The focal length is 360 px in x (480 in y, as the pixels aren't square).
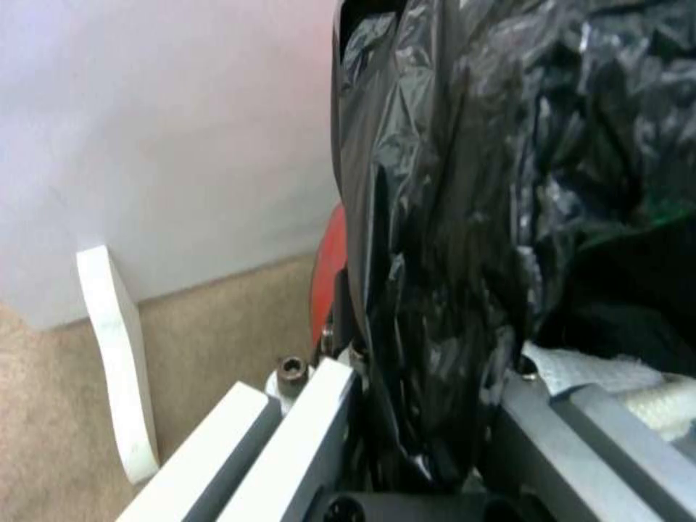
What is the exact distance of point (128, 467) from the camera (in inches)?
12.67

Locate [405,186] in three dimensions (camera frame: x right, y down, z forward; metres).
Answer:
(0.013, -0.012, 0.078)

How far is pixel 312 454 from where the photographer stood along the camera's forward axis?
68 mm

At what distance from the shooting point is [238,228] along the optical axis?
0.37 metres

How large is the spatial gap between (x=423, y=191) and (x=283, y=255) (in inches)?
14.43

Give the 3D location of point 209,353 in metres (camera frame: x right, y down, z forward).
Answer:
(-0.159, 0.080, 0.408)

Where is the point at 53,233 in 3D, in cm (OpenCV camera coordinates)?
(-24.4, -1.7, 28.9)

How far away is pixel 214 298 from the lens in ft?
1.42

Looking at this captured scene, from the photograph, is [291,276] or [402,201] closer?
[402,201]

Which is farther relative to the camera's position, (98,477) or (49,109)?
(98,477)

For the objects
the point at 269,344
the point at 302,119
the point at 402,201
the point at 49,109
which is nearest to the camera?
the point at 402,201

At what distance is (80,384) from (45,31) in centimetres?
27.8

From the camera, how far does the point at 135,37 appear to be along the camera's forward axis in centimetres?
21.8

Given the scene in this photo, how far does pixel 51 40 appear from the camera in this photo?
0.20 meters

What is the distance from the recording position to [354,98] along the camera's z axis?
4.16 inches

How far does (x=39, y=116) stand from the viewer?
227 mm

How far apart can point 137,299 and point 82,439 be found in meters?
0.11

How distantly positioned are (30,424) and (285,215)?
29.2 centimetres

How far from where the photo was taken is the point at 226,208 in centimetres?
34.1

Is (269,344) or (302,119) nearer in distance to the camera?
(302,119)

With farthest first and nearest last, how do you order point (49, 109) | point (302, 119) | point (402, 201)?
1. point (302, 119)
2. point (49, 109)
3. point (402, 201)

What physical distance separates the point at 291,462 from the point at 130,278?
0.36 m

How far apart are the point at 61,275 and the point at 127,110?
0.16 m
